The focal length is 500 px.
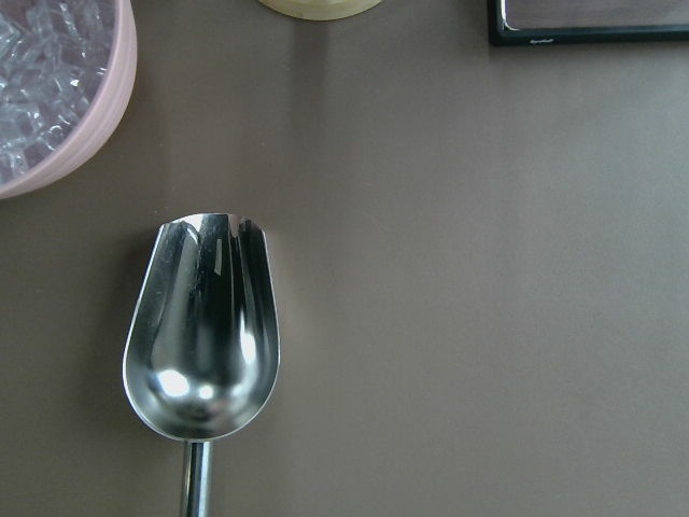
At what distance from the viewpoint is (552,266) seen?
1.179 ft

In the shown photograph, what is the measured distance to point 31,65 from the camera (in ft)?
0.98

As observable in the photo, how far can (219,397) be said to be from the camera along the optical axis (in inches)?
12.94

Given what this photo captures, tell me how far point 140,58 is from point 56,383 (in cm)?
23.7

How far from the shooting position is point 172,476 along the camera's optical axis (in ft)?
1.15

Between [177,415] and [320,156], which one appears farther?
[320,156]

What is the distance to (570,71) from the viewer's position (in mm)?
359

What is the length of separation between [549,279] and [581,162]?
0.09 meters

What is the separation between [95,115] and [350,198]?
0.17m

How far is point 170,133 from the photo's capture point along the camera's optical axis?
1.153 feet

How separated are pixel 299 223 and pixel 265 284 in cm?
5.4

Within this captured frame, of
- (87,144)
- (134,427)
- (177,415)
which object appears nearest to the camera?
(87,144)

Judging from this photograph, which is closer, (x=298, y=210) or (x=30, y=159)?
(x=30, y=159)

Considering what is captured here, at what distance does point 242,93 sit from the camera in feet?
1.16

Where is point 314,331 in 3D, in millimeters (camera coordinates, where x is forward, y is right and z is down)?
(355, -22, 53)

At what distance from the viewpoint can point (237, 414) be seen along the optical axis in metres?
0.32

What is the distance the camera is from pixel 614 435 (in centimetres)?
36.1

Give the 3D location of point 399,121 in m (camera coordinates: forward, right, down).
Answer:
(0.356, 0.039, -0.097)

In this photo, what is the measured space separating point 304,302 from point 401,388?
0.304 feet

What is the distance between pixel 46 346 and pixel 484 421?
0.32 meters

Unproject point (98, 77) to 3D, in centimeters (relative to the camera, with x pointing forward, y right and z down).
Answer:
(29.2, -14.5, -10.6)

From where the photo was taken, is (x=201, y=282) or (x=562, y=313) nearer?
(x=201, y=282)

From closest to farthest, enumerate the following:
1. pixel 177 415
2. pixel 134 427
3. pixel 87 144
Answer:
1. pixel 87 144
2. pixel 177 415
3. pixel 134 427
